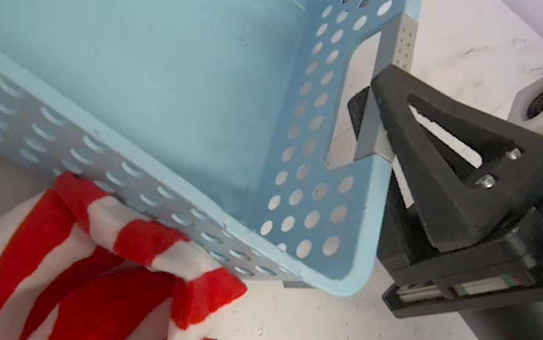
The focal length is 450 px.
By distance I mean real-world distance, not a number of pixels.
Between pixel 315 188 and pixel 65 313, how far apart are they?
130mm

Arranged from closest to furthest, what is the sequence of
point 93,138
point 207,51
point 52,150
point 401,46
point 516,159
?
1. point 93,138
2. point 52,150
3. point 516,159
4. point 401,46
5. point 207,51

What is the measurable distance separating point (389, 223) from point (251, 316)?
0.092 m

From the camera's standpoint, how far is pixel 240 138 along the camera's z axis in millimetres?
275

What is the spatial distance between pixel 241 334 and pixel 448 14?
1.468 ft

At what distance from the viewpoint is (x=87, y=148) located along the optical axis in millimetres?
138

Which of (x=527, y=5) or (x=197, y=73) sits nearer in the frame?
(x=197, y=73)

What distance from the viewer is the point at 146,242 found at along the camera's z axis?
153 millimetres

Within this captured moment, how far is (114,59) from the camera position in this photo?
23.4cm

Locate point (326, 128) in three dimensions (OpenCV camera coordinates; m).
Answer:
(0.027, -0.020, 0.257)

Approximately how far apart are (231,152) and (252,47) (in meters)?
0.072

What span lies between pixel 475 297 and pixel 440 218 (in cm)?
3.7

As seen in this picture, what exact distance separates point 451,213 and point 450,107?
50 mm

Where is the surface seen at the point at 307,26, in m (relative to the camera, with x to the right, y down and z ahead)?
(0.021, -0.091, 0.337)

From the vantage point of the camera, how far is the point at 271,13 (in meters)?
0.320

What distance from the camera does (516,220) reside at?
194 millimetres

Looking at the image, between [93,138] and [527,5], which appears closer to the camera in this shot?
[93,138]

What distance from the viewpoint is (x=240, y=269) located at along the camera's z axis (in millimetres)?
188

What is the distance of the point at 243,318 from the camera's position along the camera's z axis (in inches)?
10.09

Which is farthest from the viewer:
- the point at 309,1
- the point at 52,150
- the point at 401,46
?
the point at 309,1

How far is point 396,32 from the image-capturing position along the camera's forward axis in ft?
0.826

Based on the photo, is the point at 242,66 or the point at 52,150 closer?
the point at 52,150

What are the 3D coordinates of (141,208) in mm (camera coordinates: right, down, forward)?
(-50, 14, 165)
